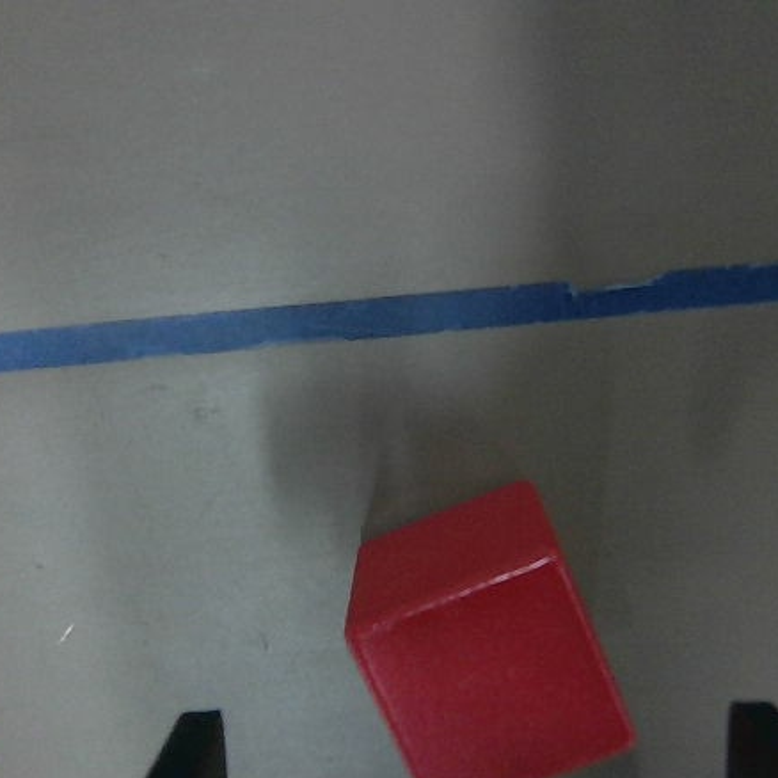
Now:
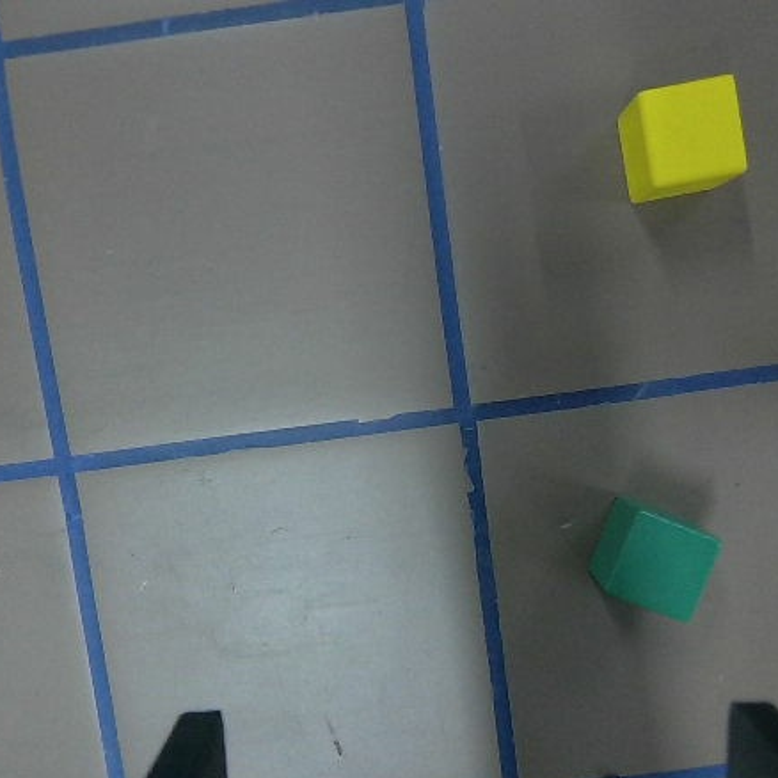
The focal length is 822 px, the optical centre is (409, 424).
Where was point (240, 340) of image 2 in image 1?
[295, 64]
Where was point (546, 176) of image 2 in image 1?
out of view
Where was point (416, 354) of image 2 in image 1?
[735, 121]
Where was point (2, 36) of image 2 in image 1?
out of view
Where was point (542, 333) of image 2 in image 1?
out of view
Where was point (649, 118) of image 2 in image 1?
out of view
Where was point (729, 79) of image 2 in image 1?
out of view
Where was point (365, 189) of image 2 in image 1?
out of view
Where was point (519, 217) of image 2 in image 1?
out of view
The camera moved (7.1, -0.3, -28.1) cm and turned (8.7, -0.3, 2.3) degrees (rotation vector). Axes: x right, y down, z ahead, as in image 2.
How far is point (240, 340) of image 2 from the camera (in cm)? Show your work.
In image 1: (295, 64)
Lens distortion: small
Without the rotation = (295, 64) rotated by (-8.7, 0.3, -2.3) degrees = (294, 209)
Parallax in y = 209 − 340 = -131 px
Pixels from centre = 209 − 424 = -215 px
Depth = (focal length × move down − pixels from centre × move ahead) / parallax = (822 × (-0.3) − (-215) × (-28.1)) / (-131) = (-246.6 − 6041.5) / (-131) = -6288.1 / (-131) = 48.0 cm
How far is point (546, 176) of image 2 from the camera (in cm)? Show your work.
In image 1: out of view, so can't triangulate
Depth ≈ 47.0 cm
